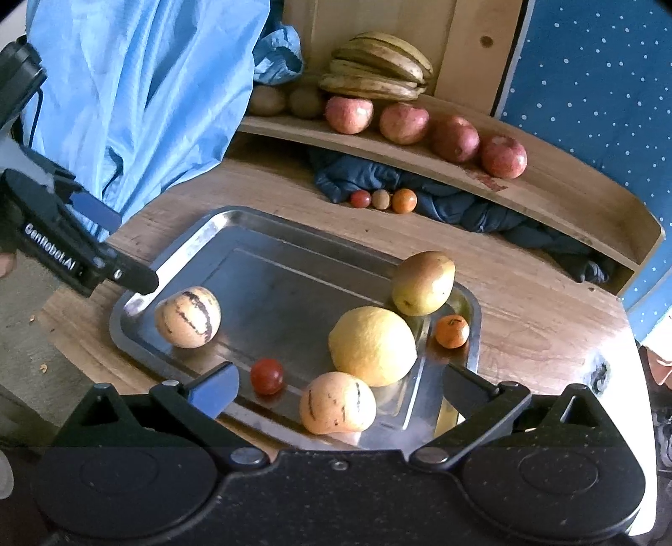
the point at x=499, y=134 depth (from camera):
0.378 metres
camera depth of the point at x=134, y=313:
0.235 metres
the point at x=514, y=420 distance from viewpoint:
0.071 metres
deeper object, the point at x=254, y=155 vs the point at x=501, y=94:
the point at x=254, y=155
greater camera distance (the point at x=415, y=25, the point at x=200, y=398):
the point at x=415, y=25
